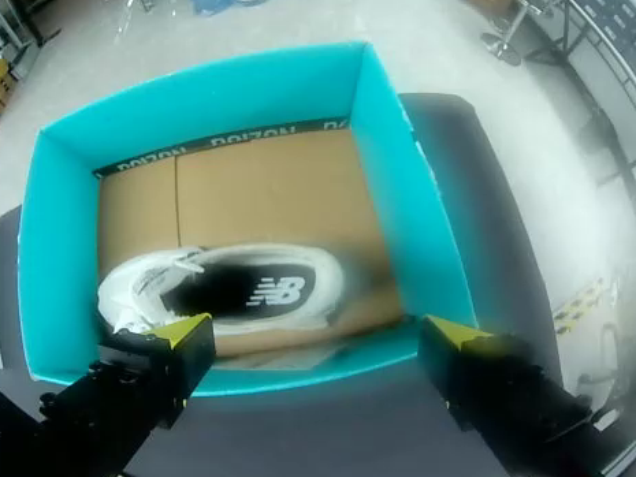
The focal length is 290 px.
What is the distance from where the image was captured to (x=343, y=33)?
145.0cm

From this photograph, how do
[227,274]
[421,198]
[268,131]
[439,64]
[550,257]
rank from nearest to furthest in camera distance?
[421,198], [227,274], [268,131], [550,257], [439,64]

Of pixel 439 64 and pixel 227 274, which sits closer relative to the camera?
pixel 227 274

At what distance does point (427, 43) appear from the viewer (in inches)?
58.00

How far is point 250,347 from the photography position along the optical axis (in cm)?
30.9

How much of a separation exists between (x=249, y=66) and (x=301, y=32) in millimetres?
1610

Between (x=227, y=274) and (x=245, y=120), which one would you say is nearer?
(x=227, y=274)

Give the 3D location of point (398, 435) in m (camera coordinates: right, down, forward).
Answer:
(0.101, 0.256, 0.298)

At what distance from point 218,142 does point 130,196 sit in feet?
0.495

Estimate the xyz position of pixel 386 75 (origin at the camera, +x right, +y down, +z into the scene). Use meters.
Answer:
(0.063, -0.149, 0.231)

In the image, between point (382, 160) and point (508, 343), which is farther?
point (382, 160)

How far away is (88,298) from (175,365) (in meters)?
0.328

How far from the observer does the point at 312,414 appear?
303 mm

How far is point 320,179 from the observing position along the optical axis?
362mm

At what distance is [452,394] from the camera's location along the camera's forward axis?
0.075 metres

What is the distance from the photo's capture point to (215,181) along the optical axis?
360mm

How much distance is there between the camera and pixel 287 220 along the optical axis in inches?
13.79

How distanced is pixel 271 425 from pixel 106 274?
294mm

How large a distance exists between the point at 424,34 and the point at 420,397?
6.722ft

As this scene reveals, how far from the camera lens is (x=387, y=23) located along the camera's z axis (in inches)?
59.05

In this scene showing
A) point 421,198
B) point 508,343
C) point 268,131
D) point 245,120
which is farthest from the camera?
point 268,131

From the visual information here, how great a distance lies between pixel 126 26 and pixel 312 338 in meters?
2.647

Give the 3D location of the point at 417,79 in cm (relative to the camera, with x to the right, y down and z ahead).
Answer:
(56.7, -88.5, 138.2)
